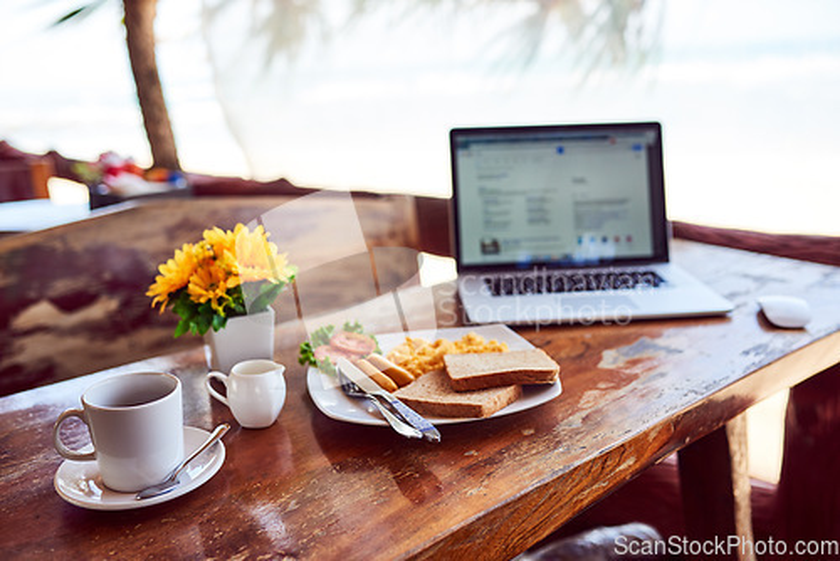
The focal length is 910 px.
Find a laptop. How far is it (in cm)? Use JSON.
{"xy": [565, 227], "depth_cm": 138.2}
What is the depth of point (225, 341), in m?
1.013
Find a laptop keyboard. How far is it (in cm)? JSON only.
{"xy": [572, 283], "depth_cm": 130.8}
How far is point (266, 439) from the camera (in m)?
0.881
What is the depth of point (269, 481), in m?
0.809
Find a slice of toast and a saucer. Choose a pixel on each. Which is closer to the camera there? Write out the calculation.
Slice of toast: pixel (451, 400), depth ≈ 88.5 cm
Saucer: pixel (108, 499), depth ≈ 76.4 cm
Compare the depths: 76.4 < 88.5
Closer: saucer
